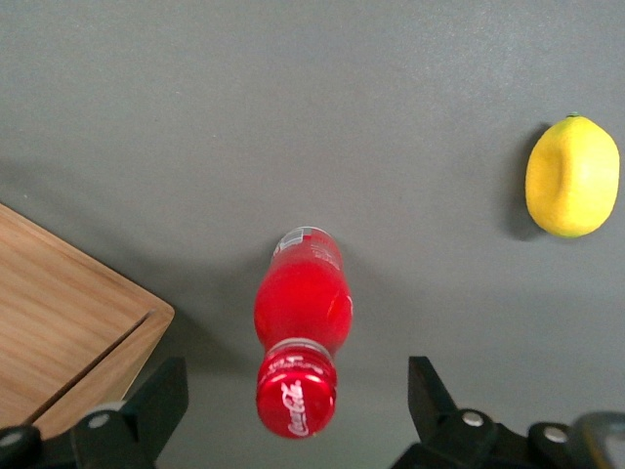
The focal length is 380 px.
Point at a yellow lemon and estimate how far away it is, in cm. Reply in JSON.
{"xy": [572, 176], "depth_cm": 24.9}
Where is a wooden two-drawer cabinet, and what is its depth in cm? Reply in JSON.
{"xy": [60, 313], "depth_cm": 21.9}
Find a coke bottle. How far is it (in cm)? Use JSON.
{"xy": [300, 313], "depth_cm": 16.3}
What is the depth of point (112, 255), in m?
0.30
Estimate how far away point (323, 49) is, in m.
0.27
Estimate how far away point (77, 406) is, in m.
0.18
